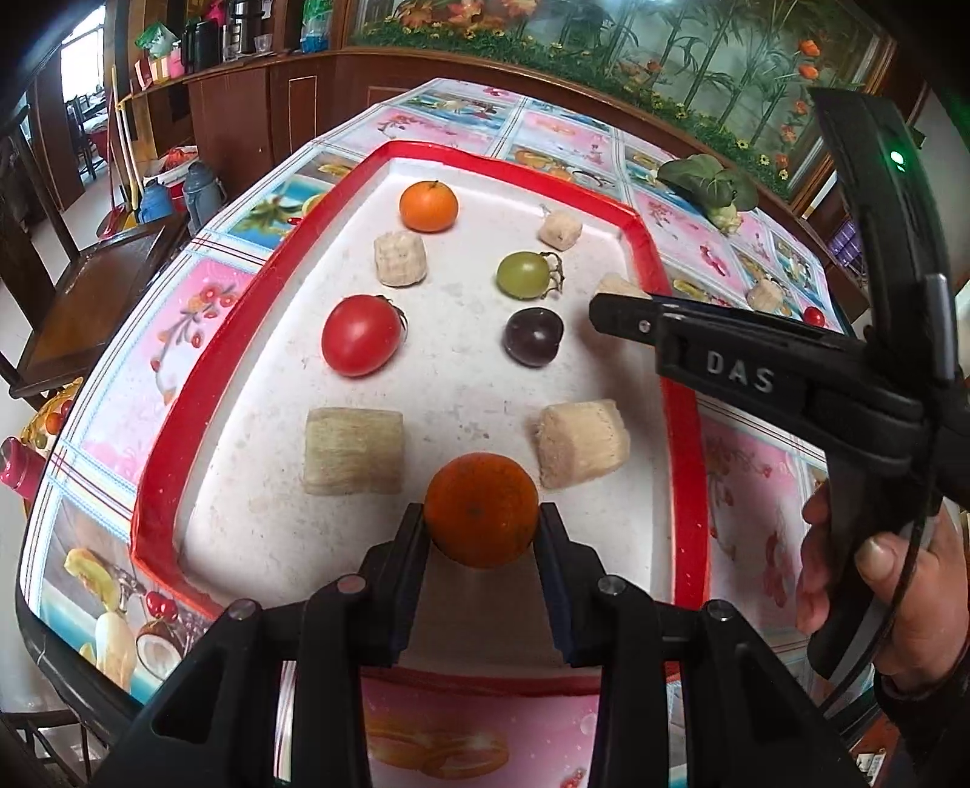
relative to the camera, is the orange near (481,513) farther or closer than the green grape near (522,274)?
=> Closer.
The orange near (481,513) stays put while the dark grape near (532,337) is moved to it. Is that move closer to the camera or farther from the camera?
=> Closer.
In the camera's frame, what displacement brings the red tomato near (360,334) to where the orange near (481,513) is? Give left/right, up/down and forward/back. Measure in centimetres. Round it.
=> Right by 4 centimetres, down by 6 centimetres and back by 3 centimetres.
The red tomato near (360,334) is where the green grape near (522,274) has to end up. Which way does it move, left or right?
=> Left.
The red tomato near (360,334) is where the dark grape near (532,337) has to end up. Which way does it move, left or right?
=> Left.
